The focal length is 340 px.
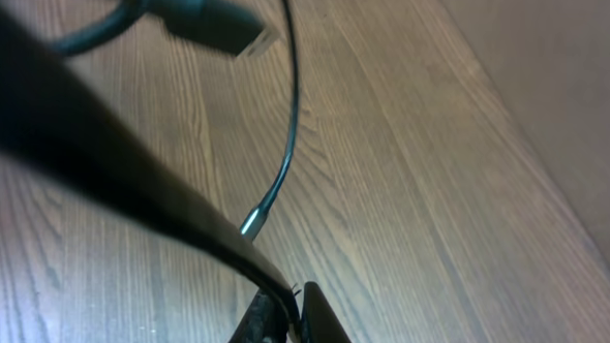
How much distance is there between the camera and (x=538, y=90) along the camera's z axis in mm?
395

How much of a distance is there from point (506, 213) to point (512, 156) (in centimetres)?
7.8

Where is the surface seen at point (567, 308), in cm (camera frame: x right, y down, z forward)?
(26.1, 13.7, 33.5)

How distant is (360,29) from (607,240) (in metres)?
0.386

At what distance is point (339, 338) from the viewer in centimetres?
6.2

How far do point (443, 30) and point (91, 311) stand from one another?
0.554 metres

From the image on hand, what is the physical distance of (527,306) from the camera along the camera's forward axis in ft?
1.091

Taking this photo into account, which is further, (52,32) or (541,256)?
(52,32)

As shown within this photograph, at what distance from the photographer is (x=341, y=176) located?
0.378m

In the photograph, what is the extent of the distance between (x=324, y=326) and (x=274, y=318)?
1.1 cm

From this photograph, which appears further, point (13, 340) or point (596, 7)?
point (596, 7)

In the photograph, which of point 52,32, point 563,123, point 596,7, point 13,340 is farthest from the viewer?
point 52,32

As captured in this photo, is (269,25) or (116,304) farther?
(269,25)

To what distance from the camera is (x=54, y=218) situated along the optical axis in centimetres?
33.2

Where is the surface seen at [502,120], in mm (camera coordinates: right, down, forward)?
(252, -65, 430)

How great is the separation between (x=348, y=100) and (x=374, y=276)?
214 mm

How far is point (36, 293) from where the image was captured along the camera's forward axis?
0.301 m

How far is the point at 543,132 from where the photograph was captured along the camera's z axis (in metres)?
0.400

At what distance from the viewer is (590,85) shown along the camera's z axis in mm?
340

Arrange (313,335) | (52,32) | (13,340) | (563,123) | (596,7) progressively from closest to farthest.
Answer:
1. (313,335)
2. (13,340)
3. (596,7)
4. (563,123)
5. (52,32)

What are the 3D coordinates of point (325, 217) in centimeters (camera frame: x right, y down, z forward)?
(2.1, 4.9, 35.6)

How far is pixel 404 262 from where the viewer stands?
0.342 m

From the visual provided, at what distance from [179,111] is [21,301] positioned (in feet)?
0.794
